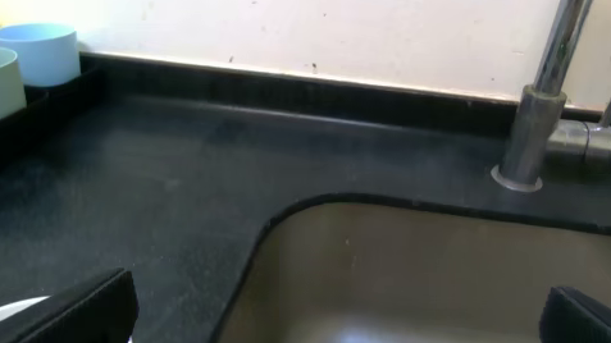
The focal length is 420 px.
**Question:** Which lies at the greater depth: the spot at pixel [555, 33] or the spot at pixel [250, 330]?
**Answer:** the spot at pixel [555, 33]

**Question:** Which has the larger distance to the camera, the spot at pixel [532, 170] or the spot at pixel [427, 67]?
**Answer:** the spot at pixel [427, 67]

**Question:** How far away from the viewer does the spot at pixel [142, 81] sit?
**Answer:** 0.511 m

